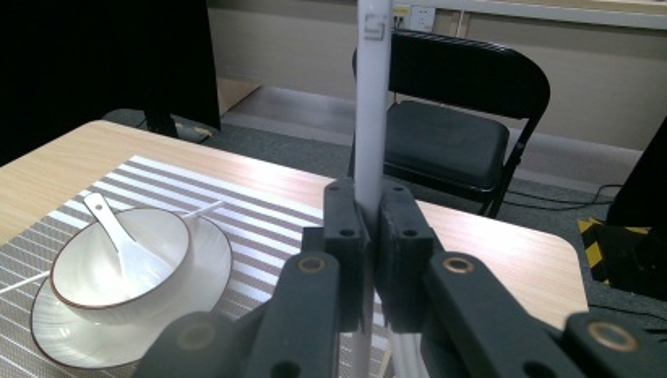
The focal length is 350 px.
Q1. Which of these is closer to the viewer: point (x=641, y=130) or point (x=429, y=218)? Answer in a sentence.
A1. I'd say point (x=429, y=218).

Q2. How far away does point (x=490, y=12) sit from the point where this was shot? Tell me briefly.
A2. Roughly 121 cm.

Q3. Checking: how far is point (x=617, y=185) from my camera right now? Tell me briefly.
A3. Close to 152 cm.

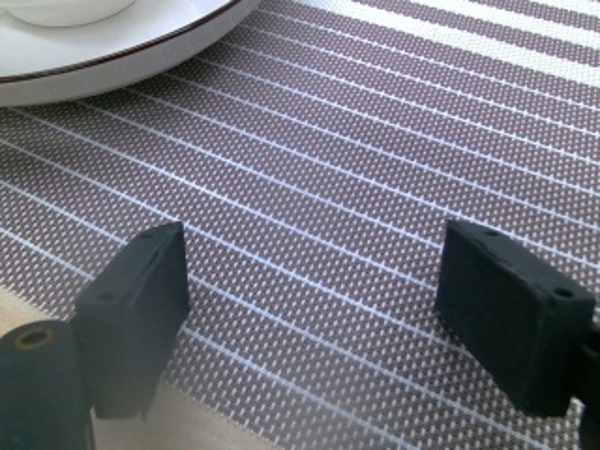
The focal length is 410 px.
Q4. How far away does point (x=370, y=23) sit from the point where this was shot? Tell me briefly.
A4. Roughly 17 cm.

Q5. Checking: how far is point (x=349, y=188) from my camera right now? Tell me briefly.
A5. Close to 13 cm.

